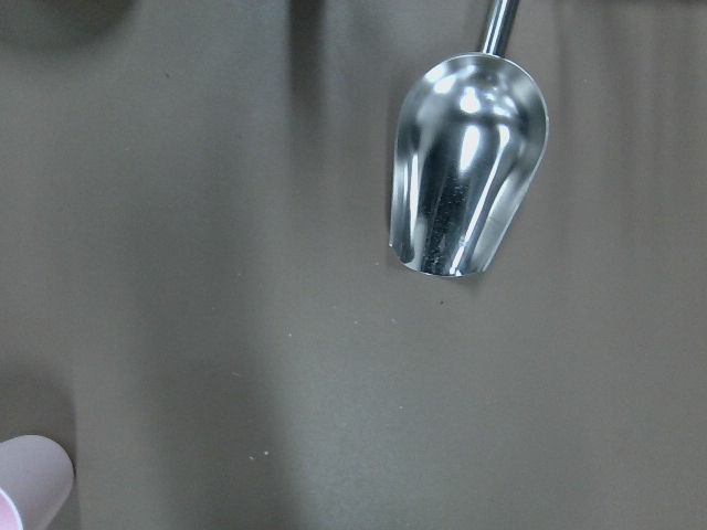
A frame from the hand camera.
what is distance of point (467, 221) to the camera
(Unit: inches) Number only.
13.8
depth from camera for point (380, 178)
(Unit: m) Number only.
0.368
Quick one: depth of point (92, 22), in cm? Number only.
35.2
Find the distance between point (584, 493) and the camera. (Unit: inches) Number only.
15.0
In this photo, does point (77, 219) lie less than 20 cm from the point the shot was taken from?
no
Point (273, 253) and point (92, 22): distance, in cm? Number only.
20.2
